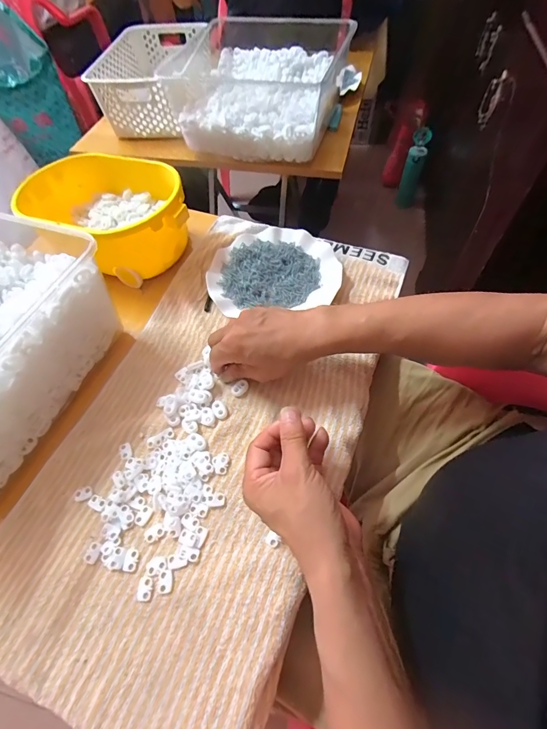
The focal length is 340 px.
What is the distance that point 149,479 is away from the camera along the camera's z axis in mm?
360

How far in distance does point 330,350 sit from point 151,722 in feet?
1.122

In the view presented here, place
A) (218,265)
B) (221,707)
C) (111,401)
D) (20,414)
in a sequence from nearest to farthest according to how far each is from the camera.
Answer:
(221,707), (20,414), (111,401), (218,265)

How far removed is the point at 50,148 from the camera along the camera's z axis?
1.164 metres

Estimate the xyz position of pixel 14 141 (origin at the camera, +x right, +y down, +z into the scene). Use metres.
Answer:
(-0.810, -0.700, 1.079)

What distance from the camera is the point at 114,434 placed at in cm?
39.4

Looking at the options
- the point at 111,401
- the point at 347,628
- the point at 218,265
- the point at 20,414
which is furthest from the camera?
the point at 218,265

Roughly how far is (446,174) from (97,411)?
1.460 metres

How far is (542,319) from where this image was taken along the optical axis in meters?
0.324

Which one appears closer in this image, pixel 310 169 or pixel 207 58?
pixel 310 169

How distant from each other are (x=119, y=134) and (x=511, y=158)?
3.970 feet

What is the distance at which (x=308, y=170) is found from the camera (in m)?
0.678

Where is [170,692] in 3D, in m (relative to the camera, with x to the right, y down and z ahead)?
(-0.082, 0.262, 0.275)

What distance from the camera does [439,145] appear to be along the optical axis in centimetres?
122.6

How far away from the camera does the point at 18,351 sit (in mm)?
321

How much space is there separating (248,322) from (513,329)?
263mm

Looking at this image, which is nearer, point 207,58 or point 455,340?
point 455,340

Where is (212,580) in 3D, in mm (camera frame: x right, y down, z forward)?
(-56, 197, 314)

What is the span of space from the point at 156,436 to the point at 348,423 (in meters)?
0.215

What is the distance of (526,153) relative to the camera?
1.114 meters

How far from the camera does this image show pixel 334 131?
75.1 centimetres

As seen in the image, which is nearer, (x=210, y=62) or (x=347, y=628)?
(x=347, y=628)

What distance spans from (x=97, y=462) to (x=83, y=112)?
1765mm
